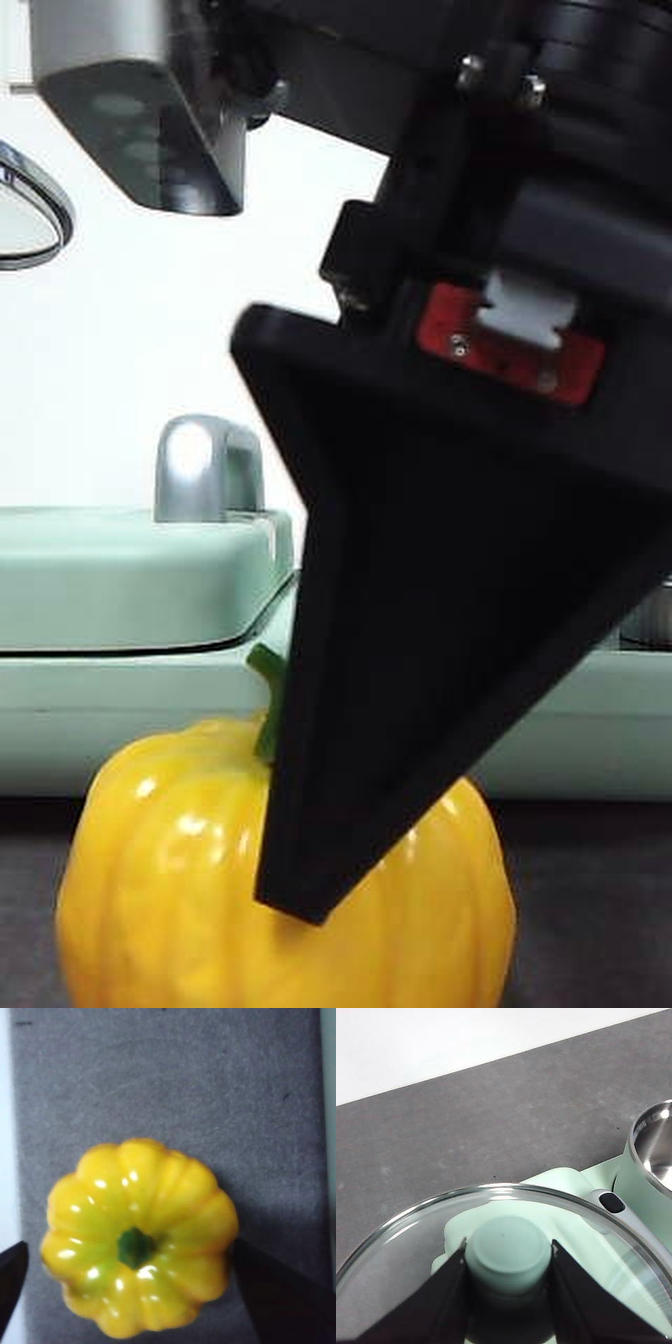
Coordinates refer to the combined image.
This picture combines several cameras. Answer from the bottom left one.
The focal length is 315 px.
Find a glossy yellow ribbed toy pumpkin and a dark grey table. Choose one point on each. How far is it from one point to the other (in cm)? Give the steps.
Glossy yellow ribbed toy pumpkin: pixel (138, 1238), depth ≈ 10.6 cm
Dark grey table: pixel (180, 1092), depth ≈ 16.4 cm
Difference in the image plane ≈ 6.8 cm
Depth difference = 16.4 - 10.6 = 5.8 cm
Distance = sqrt(difference in the image plane^2 + depth difference^2) = sqrt(6.8^2 + 5.8^2) = 8.9 cm
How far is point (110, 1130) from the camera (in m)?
0.165
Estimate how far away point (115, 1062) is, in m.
0.165
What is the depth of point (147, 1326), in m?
0.111
